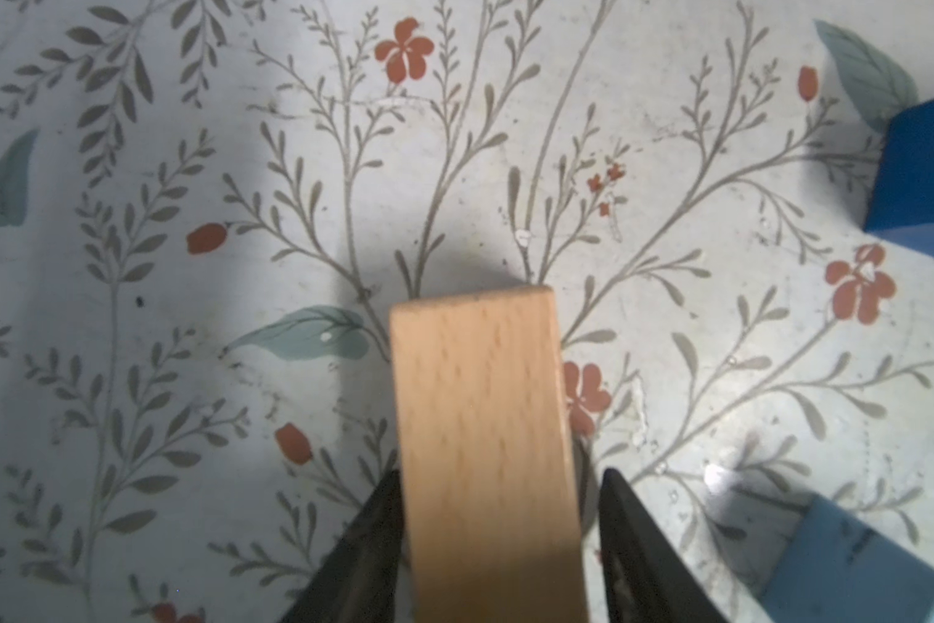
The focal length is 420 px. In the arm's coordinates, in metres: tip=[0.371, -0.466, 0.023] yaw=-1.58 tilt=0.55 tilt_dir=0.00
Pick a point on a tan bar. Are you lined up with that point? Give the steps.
Tan bar: pixel (486, 431)
Where the gripper would land: (498, 497)
Offset right in the image ~ -0.001 m
Offset up in the image ~ 0.021 m
Image right, in the arm's axes = (cos(yaw), sin(yaw)) = (cos(-1.58), sin(-1.58)) = (-0.009, -1.000)
Image up, in the arm's axes = (-sin(yaw), cos(yaw)) = (1.000, -0.009)
Move = offset right * image right + offset up * image up = -0.001 * (-0.009, -1.000) + 0.021 * (1.000, -0.009) = (0.021, 0.001) m
New position = tip + move = (0.371, -0.466) + (0.021, 0.001) = (0.392, -0.465) m
Distance to move = sqrt(0.021**2 + 0.001**2) = 0.021 m
Lined up (within 0.02 m)? 0.021 >= 0.02, so no
